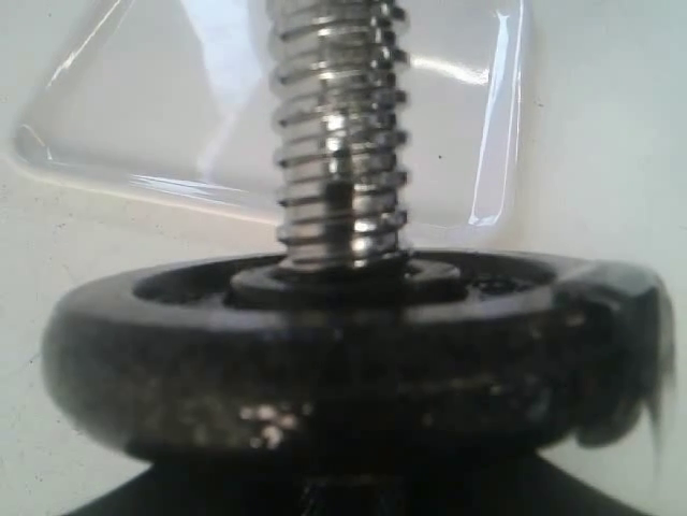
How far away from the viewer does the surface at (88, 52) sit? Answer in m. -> about 0.334 meters
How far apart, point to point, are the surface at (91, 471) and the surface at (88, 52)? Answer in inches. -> about 9.8 inches
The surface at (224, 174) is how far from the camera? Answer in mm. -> about 278 millimeters
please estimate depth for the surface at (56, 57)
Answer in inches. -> about 13.2 inches
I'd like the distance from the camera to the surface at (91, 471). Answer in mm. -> about 211 millimeters
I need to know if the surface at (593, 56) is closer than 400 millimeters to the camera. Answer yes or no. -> yes
